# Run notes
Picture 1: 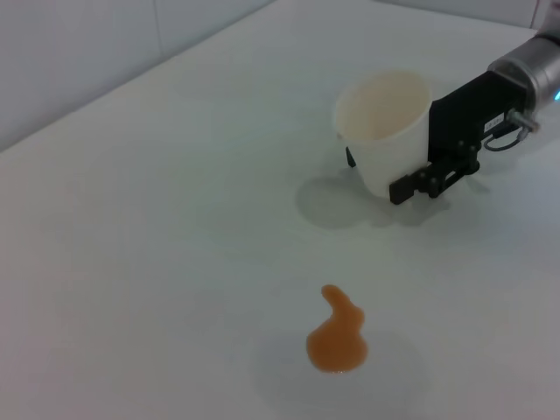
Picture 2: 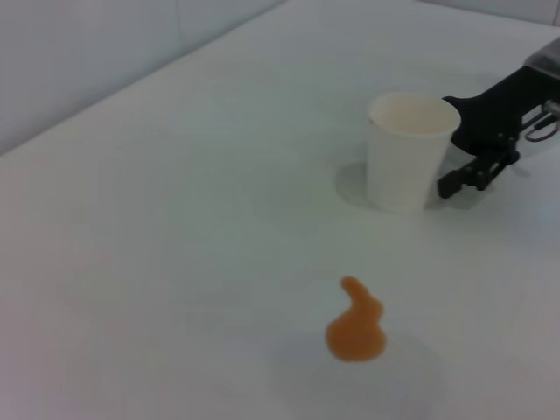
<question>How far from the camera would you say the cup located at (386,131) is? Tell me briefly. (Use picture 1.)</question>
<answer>That's 0.422 m.</answer>
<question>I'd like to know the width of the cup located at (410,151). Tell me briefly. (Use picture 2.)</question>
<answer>Maybe 0.060 m.</answer>
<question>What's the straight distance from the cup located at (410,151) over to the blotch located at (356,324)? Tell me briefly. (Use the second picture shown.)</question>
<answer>Estimated: 0.138 m.</answer>
